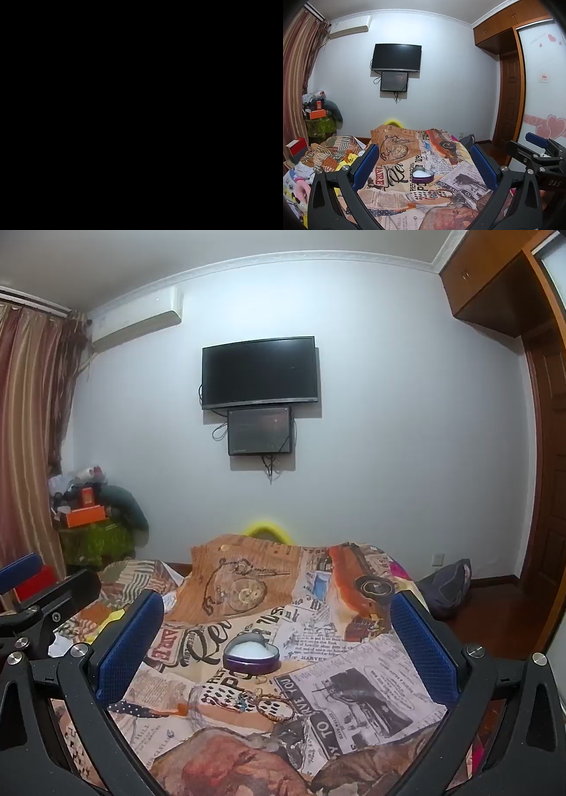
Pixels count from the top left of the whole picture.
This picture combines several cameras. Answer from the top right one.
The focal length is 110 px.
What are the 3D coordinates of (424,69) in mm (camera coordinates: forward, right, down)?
(1578, -11, -676)

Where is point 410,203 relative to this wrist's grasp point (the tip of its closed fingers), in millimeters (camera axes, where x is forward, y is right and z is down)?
(123, -43, 247)

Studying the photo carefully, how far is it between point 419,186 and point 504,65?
2.450m

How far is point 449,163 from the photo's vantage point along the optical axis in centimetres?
54.9

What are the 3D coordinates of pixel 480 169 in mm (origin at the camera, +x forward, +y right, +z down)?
(87, 55, 55)

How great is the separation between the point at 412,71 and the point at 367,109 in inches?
34.81

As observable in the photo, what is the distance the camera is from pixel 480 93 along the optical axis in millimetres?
1865

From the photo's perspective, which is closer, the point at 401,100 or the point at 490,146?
the point at 401,100

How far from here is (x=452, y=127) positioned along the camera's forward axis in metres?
1.862

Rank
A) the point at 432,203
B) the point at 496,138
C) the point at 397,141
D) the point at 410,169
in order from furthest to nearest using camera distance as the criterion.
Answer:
the point at 496,138
the point at 397,141
the point at 410,169
the point at 432,203

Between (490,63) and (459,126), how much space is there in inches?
59.02

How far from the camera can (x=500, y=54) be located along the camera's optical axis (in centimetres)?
164.8

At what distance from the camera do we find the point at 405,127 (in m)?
1.678

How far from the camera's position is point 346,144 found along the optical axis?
863 mm

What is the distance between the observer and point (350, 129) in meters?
1.476

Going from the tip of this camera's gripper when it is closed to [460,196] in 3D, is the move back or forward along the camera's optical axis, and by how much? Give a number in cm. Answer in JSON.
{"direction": "forward", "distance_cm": 14.3}

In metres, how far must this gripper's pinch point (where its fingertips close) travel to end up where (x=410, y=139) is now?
0.774

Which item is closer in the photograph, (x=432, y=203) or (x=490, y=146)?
(x=432, y=203)

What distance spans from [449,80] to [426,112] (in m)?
0.645

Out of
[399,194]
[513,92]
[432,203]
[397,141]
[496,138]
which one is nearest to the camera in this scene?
[432,203]

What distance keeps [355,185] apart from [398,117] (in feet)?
5.284

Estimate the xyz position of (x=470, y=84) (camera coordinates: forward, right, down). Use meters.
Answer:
(1.783, 0.817, -0.520)

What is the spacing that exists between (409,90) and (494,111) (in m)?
1.813

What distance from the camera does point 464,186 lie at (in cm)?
33.7

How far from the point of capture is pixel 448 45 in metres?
1.575

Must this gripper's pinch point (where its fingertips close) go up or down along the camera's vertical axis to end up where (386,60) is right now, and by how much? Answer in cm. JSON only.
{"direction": "up", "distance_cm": 79.9}

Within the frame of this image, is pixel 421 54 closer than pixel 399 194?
No
